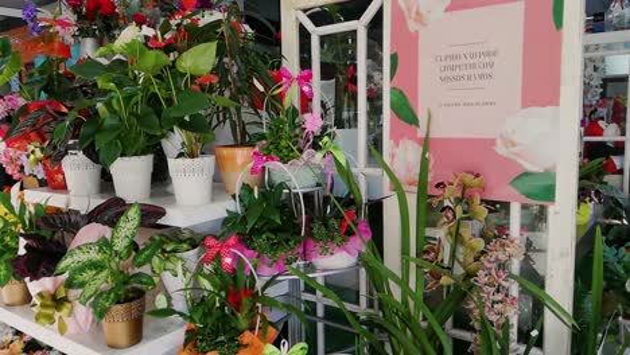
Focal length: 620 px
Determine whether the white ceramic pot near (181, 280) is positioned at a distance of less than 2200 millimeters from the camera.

yep

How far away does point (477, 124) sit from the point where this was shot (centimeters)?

166.7 centimeters

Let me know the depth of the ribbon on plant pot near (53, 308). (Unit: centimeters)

160.7 centimeters

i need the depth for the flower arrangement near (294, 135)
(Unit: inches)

67.5 inches

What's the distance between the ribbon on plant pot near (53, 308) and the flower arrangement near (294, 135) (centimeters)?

77.7 centimeters

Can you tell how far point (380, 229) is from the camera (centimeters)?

194.4 centimeters

